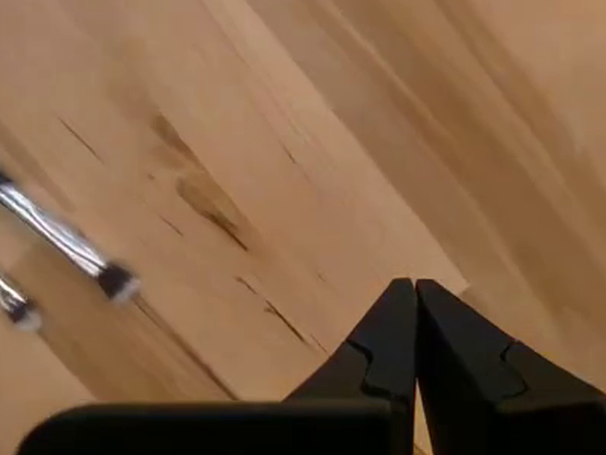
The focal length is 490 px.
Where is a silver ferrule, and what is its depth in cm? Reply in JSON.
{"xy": [53, 229], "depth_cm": 16.3}
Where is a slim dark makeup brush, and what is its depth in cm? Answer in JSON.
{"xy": [117, 281], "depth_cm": 16.5}
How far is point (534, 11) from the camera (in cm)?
14.5
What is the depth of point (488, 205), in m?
0.156
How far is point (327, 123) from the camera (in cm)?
15.4
